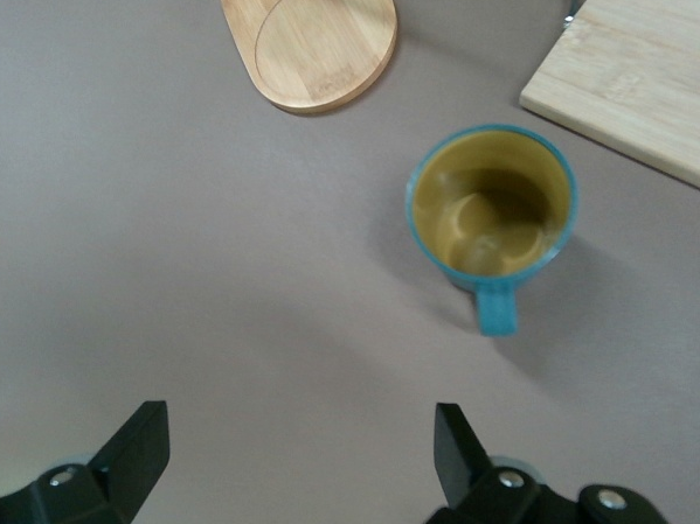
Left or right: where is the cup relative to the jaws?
Should be right.
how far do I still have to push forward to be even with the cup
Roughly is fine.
I'd say 6 in.
